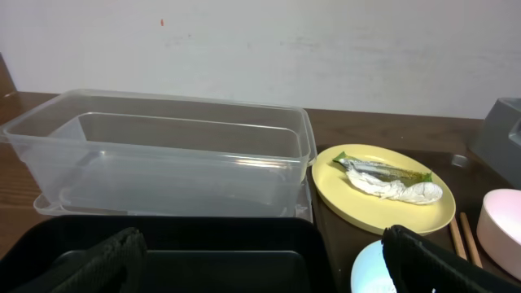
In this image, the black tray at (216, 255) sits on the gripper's left.
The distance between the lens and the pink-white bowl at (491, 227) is 27.4 cm.
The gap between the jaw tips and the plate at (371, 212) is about 28.0 cm.
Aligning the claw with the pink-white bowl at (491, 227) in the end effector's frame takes 24.0 cm to the right and 12.4 cm down.
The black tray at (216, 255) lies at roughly 27.0 cm from the camera.
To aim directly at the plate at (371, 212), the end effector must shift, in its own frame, down.
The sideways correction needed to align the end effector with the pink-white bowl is 24.0 cm to the right.
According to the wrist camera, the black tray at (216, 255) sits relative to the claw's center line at 14.6 cm down.
